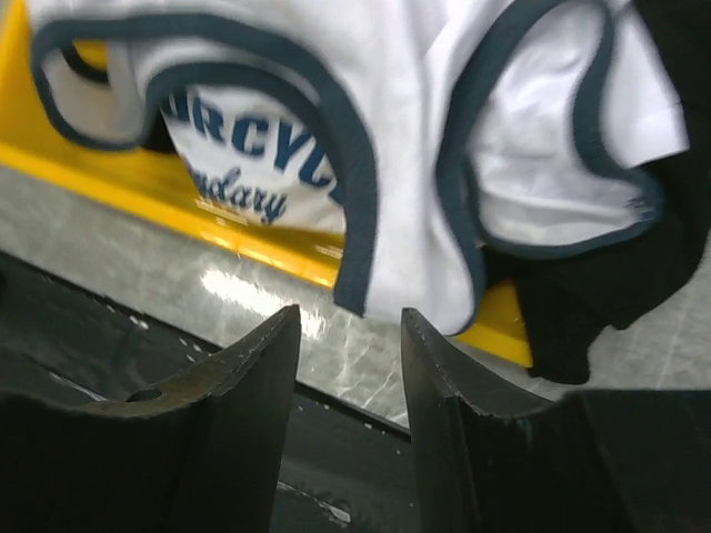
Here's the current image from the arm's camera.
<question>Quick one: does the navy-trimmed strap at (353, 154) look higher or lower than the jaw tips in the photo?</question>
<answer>higher</answer>
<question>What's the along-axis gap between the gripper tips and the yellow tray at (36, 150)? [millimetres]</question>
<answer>147 millimetres</answer>
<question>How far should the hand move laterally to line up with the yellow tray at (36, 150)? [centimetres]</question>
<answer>left: 20.3 centimetres</answer>
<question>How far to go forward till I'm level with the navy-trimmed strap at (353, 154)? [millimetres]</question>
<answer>80 millimetres</answer>
